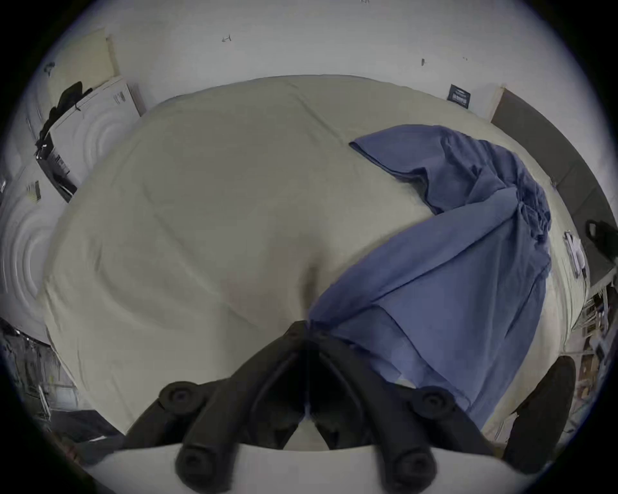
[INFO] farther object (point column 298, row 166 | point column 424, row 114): Point column 424, row 114
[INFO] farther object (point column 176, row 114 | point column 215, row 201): Point column 176, row 114
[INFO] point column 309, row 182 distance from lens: 0.174 metres
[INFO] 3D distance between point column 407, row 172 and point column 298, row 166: 0.132 metres
